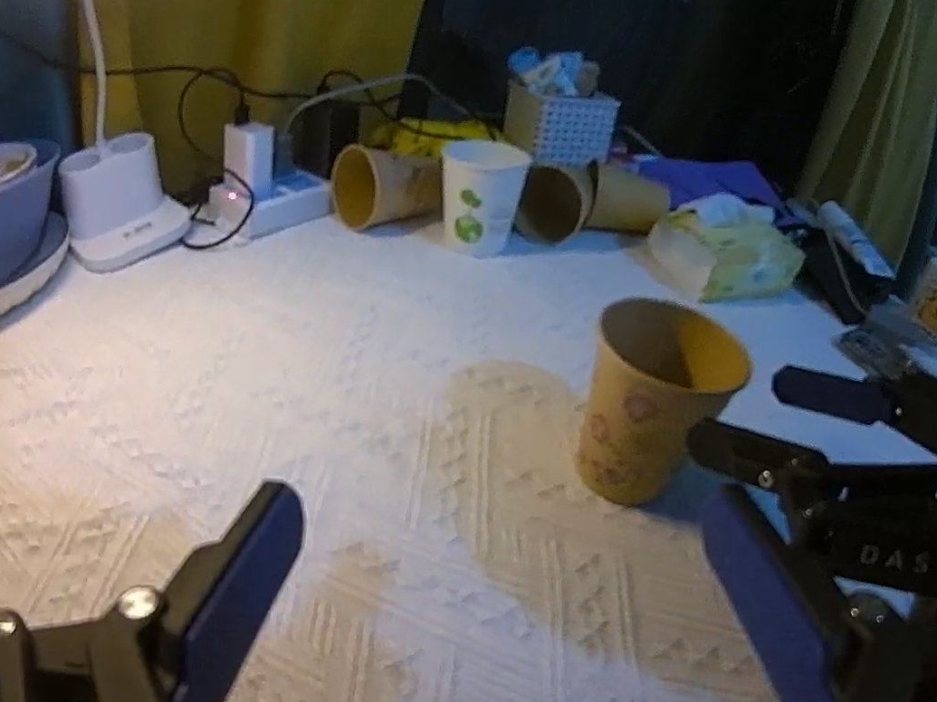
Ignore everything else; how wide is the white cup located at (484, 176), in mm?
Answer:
59 millimeters
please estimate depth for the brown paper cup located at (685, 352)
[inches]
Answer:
10.5 inches
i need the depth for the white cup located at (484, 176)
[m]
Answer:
0.404 meters
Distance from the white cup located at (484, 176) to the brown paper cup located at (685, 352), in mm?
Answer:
215 millimeters
